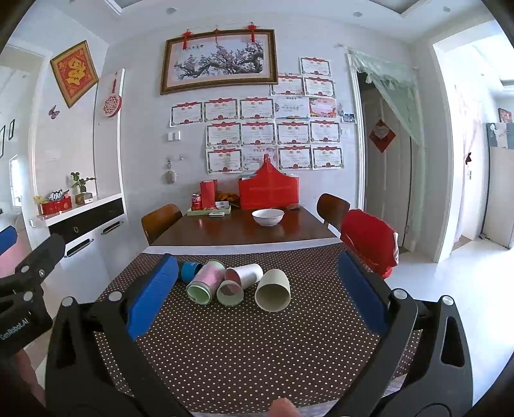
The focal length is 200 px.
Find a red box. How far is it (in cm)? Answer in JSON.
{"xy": [269, 190], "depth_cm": 139.4}
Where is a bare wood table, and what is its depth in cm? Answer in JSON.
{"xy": [224, 233], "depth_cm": 96.9}
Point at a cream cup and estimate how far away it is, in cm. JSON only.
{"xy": [272, 290], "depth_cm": 47.0}
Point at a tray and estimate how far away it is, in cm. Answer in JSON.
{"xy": [207, 212], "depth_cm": 131.4}
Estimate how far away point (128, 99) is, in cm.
138.9
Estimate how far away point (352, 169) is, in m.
1.61
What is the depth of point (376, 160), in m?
2.29
